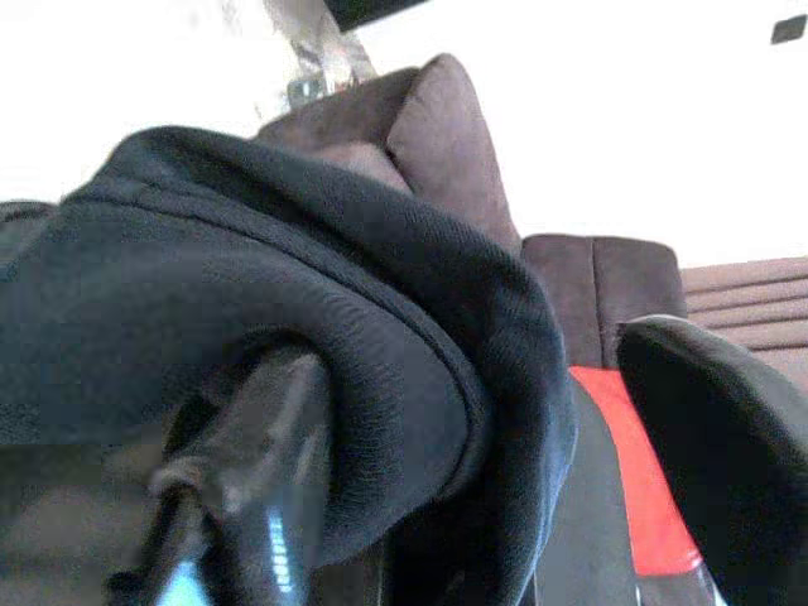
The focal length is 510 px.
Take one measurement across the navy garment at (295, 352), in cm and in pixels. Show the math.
Physical size ≈ 12.6 cm
Opposite edges: (15, 246), (570, 457)
Size in pixels = √((570 - 15)² + (457 - 246)²) = 594 px
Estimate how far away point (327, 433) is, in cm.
7.5
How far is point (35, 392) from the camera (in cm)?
9.6
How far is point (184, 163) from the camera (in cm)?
11.0
